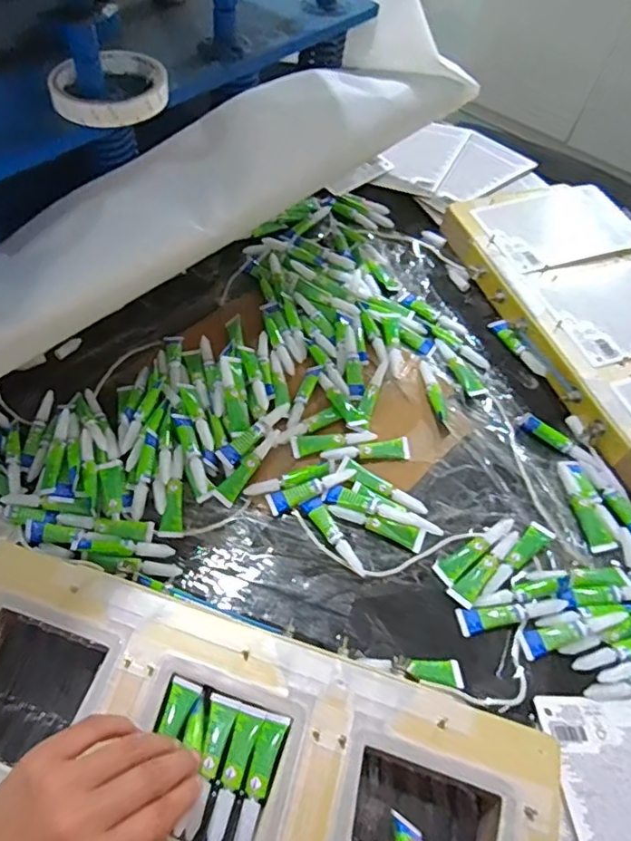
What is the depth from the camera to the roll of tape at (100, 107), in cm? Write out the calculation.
Opposite edges: (47, 89), (169, 90)
Physical size across the view ≈ 9.5 cm
Apparent size = √((169 - 47)² + (90 - 89)²) = 122 px
Focal length ≈ 580 px
Depth = focal length · physical size / apparent size = 580 · 9.5 / 122 = 45.2 cm
